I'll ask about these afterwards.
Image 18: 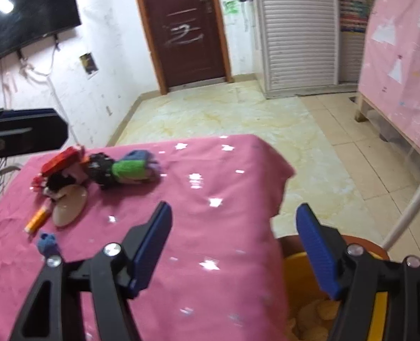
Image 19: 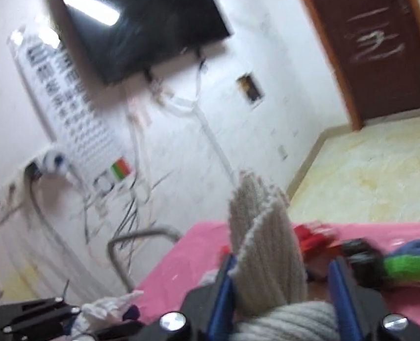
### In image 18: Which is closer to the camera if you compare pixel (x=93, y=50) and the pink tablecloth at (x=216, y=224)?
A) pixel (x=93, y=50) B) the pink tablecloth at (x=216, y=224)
B) the pink tablecloth at (x=216, y=224)

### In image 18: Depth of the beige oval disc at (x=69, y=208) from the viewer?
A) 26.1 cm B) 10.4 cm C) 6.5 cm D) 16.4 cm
A) 26.1 cm

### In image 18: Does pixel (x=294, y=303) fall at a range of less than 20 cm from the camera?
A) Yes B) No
B) No

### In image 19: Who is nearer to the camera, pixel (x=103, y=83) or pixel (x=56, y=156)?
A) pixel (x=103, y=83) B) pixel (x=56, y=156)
B) pixel (x=56, y=156)

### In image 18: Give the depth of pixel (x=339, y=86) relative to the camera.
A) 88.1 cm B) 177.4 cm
B) 177.4 cm

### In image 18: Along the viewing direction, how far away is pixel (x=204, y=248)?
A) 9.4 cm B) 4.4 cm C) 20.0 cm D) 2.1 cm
C) 20.0 cm

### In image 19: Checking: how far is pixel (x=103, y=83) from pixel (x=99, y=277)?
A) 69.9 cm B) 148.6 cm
A) 69.9 cm

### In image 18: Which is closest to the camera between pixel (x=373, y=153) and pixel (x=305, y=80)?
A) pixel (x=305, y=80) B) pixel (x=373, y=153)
B) pixel (x=373, y=153)

